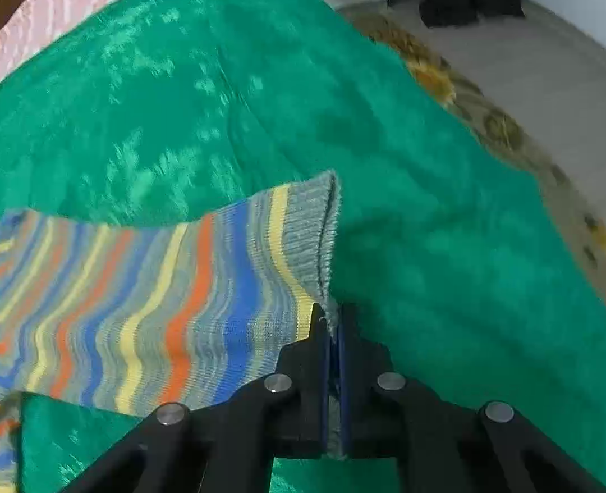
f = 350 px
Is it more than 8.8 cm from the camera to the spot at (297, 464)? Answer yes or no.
Yes.
